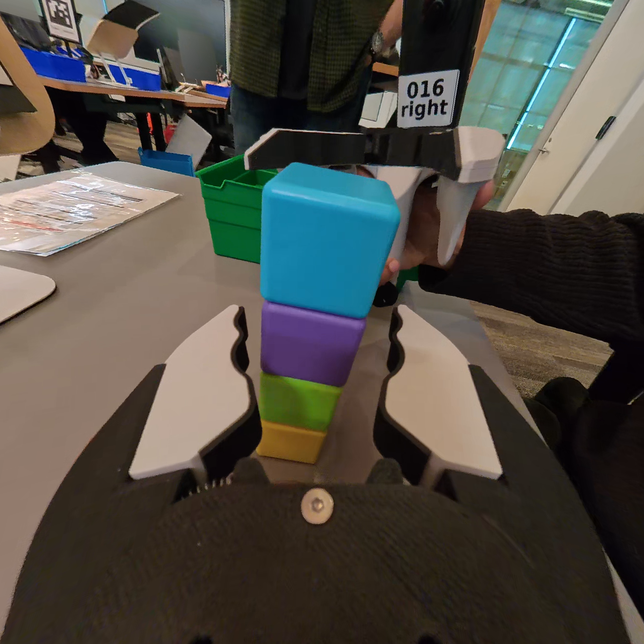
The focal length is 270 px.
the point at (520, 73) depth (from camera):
416 cm
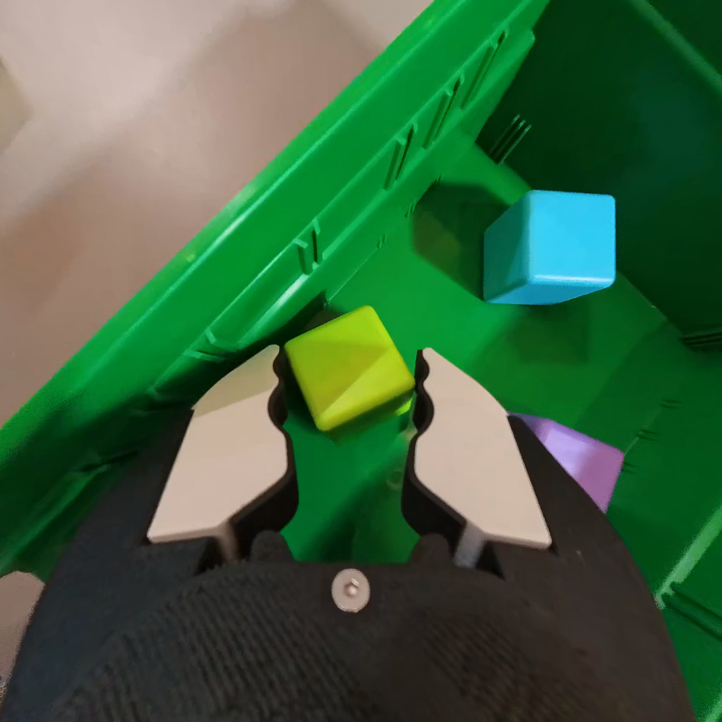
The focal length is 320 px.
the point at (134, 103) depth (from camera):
17 cm
